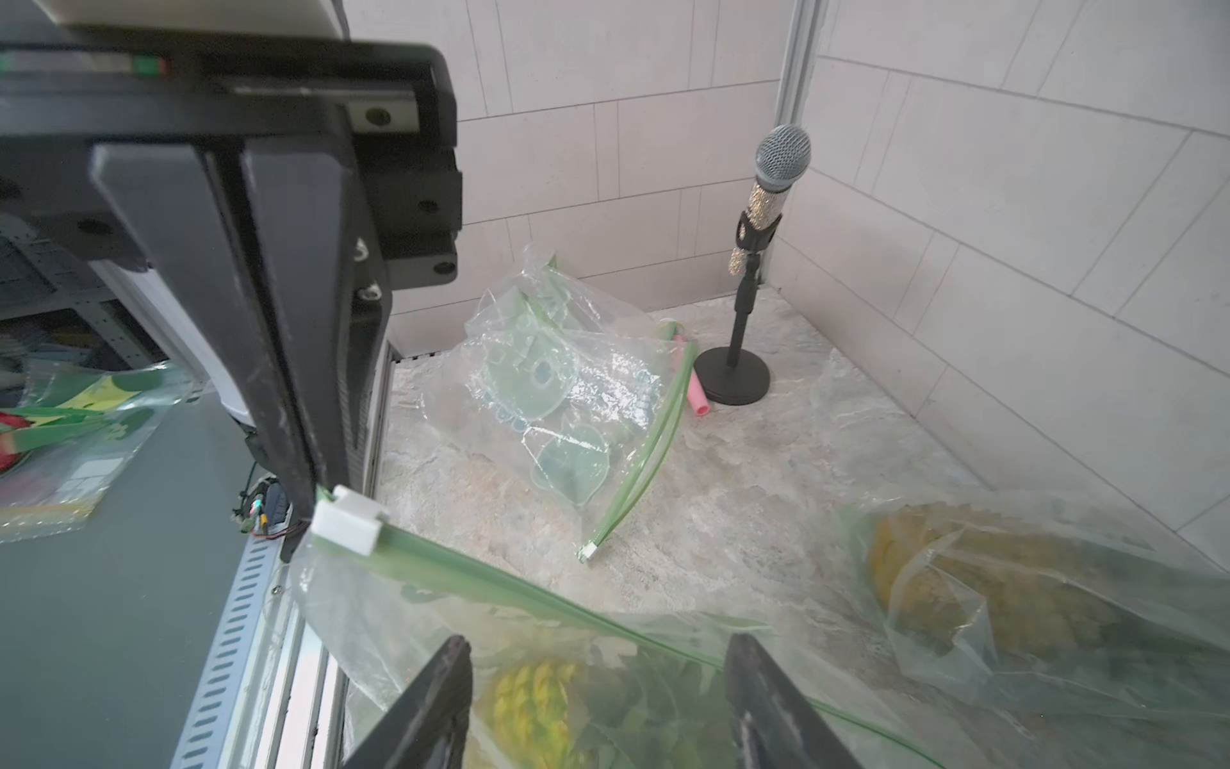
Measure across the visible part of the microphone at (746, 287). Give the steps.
Real span: about 32.2 cm
Opposite edges: (726, 403), (776, 127)
Span in pixels = sqrt((776 - 726)^2 + (403 - 127)^2) = 280 px
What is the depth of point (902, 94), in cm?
52.6
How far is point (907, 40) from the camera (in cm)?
50.8
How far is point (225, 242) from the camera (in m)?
0.098
